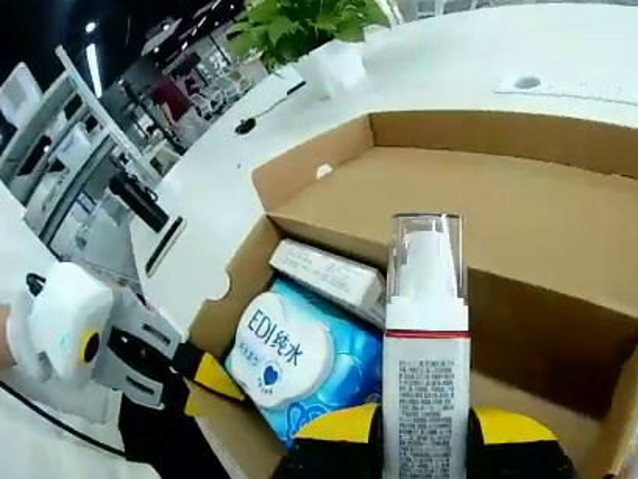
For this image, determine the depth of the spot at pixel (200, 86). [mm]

~4724 millimeters

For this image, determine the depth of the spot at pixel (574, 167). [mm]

~194 millimeters

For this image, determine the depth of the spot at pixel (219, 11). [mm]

~4731 millimeters

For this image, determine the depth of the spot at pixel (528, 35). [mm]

~484 millimeters

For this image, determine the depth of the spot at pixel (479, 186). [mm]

~210 millimeters

